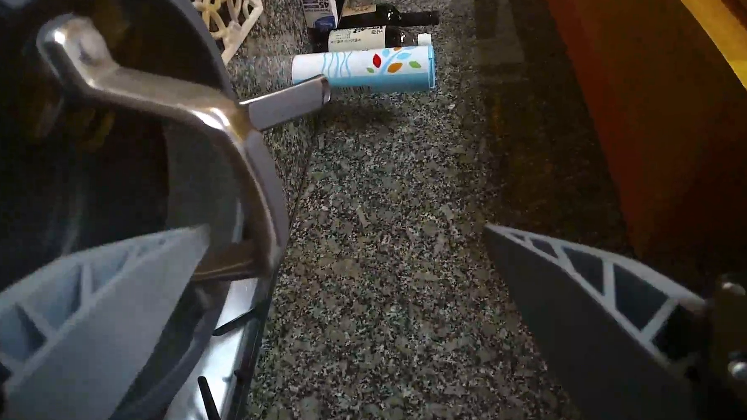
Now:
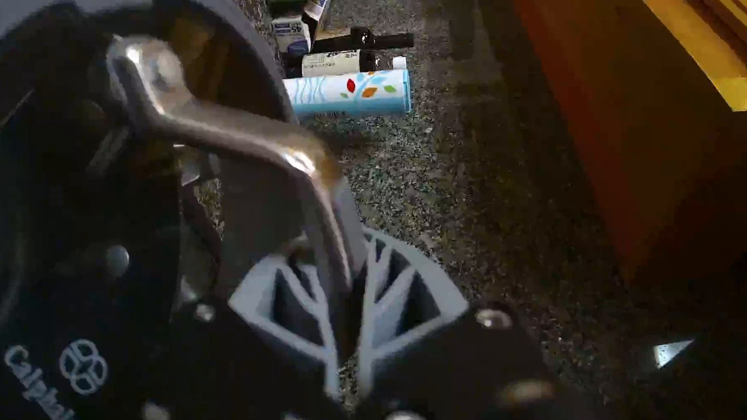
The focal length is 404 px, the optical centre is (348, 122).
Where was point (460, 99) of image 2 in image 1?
[483, 77]
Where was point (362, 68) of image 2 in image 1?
[388, 44]
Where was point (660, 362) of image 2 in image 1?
hidden
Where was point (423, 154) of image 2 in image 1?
[445, 130]
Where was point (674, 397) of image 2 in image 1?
hidden
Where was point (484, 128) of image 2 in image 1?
[506, 106]
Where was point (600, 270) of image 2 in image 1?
[614, 245]
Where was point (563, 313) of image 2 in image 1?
hidden
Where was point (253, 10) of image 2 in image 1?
out of view
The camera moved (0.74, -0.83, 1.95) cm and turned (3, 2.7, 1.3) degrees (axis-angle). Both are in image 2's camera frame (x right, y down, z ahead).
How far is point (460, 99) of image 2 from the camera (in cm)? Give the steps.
Same point in image 1: (483, 77)
Lens distortion: small
With the camera's turn undone = (483, 77) rotated by (-3, -2.7, -1.3) degrees = (461, 96)
Shift in y = 96 - 99 = -3 px, too small to triangulate
Estimated depth: about 72.2 cm
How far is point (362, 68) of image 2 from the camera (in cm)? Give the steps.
Same point in image 1: (388, 44)
Lens distortion: small
With the camera's turn undone = (388, 44) rotated by (-3, -2.7, -1.3) degrees = (367, 65)
Shift in x = 367 - 362 = 5 px, too small to triangulate
Estimated depth: about 68.0 cm
